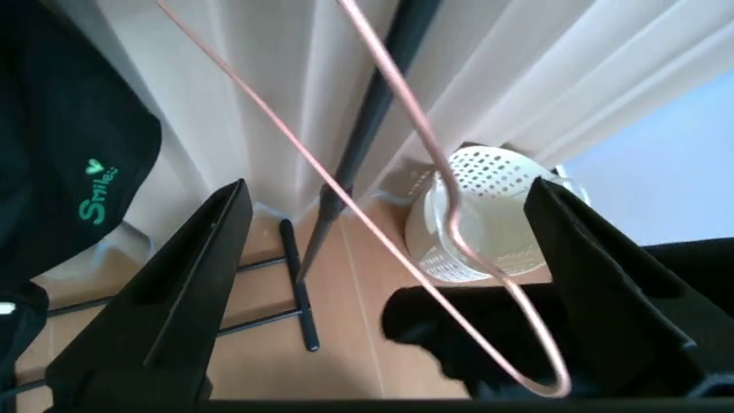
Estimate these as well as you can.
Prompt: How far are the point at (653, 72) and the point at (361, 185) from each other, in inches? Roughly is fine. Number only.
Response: 28

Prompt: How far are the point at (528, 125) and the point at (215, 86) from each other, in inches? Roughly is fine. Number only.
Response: 31

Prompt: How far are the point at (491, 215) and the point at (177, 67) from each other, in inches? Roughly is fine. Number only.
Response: 43

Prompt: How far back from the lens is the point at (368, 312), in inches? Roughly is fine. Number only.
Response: 46

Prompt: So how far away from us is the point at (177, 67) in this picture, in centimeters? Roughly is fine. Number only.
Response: 45

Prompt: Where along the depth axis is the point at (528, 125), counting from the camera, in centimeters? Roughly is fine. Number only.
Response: 98

